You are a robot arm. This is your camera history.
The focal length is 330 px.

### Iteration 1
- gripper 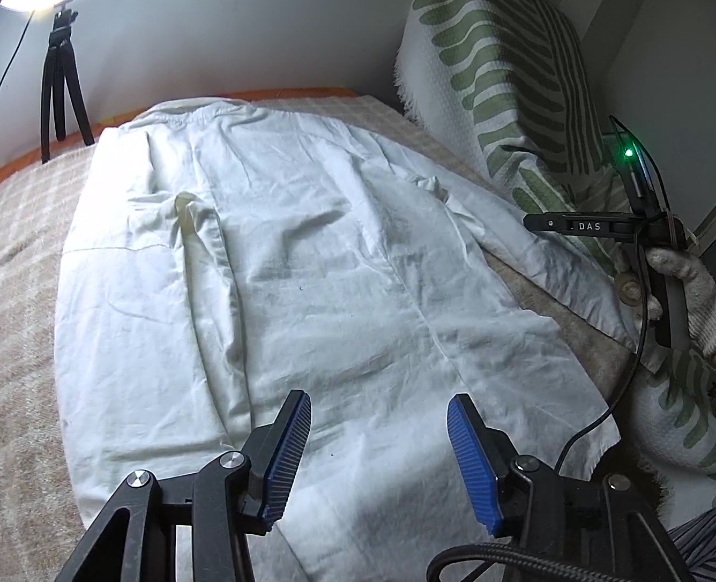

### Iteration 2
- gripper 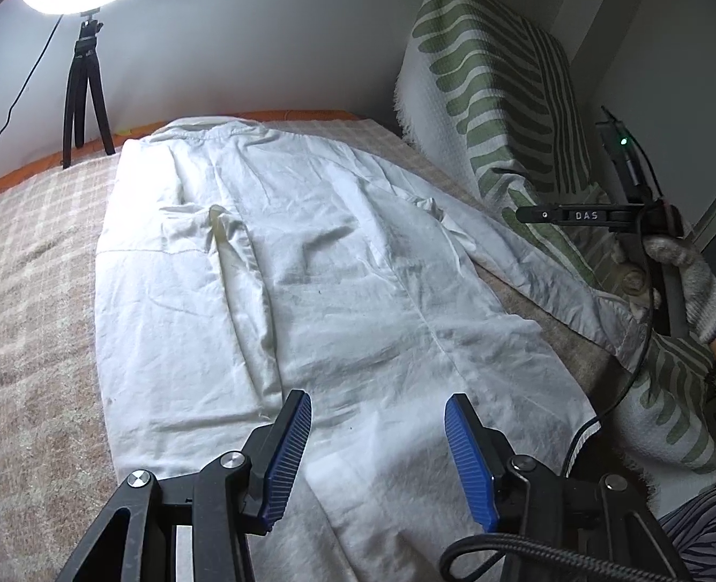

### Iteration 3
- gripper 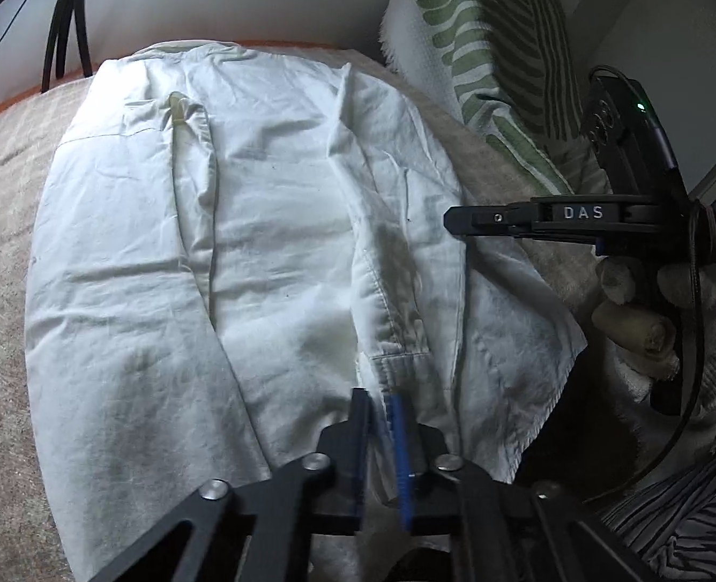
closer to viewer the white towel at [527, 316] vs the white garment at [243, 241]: white garment
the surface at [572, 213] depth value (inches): 4.9
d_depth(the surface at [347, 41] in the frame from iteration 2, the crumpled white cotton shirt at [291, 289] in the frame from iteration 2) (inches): 9.4
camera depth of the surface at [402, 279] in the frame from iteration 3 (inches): 6.6
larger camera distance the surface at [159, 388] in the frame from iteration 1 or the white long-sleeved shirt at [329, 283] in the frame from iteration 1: white long-sleeved shirt at [329, 283] in the frame from iteration 1
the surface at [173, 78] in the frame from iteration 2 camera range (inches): 14.9
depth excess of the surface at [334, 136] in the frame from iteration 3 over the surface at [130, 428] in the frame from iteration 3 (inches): 6.2
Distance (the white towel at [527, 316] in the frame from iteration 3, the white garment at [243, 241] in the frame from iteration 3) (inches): 7.6
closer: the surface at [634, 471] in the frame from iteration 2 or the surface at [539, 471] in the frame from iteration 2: surface at [539, 471] in the frame from iteration 2
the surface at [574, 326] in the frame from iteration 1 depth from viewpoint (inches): 10.5
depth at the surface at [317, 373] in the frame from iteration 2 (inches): 7.9
